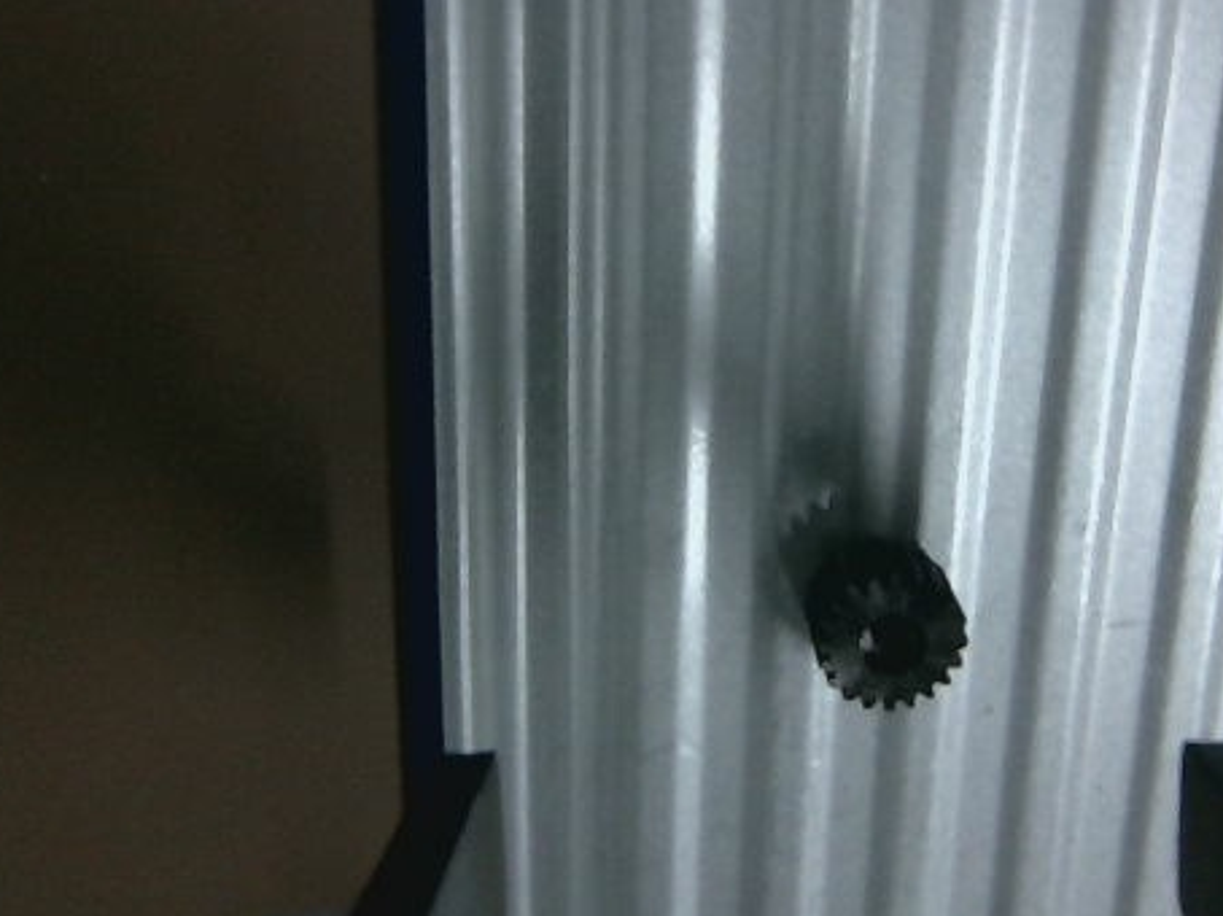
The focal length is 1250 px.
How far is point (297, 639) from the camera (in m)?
0.185
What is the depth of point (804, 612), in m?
0.183
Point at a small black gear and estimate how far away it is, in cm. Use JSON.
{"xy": [887, 620], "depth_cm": 17.5}
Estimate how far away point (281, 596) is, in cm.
18.3
